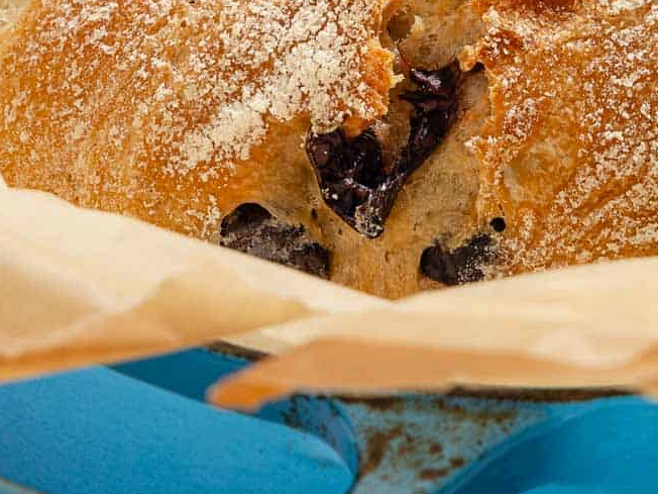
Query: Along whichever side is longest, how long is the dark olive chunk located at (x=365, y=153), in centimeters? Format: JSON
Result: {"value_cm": 2.8}
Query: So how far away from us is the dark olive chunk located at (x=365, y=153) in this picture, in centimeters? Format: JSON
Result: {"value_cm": 42.0}
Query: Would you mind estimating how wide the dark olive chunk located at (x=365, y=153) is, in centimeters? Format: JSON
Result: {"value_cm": 1.3}
